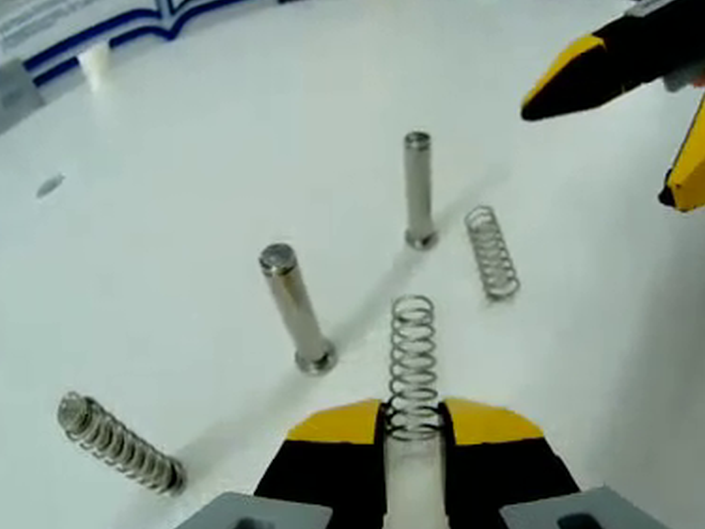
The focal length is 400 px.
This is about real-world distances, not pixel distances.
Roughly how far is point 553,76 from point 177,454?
0.211 m

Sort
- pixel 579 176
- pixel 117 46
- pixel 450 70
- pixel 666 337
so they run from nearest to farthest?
pixel 666 337 < pixel 579 176 < pixel 450 70 < pixel 117 46

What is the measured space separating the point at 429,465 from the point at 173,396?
10.7 cm

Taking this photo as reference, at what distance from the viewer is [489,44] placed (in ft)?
1.498

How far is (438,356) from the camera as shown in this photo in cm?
15.3

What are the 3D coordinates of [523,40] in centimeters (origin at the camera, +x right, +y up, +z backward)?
(24.2, 31.9, -46.9)

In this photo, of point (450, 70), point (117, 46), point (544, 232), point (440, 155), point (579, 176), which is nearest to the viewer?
point (544, 232)

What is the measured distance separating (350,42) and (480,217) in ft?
1.437

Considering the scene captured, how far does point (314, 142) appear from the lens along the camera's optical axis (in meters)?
0.294

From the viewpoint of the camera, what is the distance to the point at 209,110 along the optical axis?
1.270 feet

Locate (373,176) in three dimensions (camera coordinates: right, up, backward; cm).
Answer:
(1.3, 5.6, -24.9)

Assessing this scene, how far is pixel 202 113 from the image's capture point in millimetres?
383

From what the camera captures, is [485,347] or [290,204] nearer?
[485,347]

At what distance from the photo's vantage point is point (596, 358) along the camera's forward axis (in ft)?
0.446

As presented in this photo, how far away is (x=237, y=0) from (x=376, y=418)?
2.538 meters

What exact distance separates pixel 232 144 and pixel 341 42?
12.87 inches

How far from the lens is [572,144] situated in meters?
0.248

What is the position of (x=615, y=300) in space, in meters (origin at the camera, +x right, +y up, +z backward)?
(0.118, -0.020, -0.152)

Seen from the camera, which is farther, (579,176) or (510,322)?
(579,176)

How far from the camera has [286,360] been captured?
163 mm

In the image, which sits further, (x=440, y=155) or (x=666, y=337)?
(x=440, y=155)

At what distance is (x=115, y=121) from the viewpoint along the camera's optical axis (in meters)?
0.434

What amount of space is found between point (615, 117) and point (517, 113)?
0.092 m
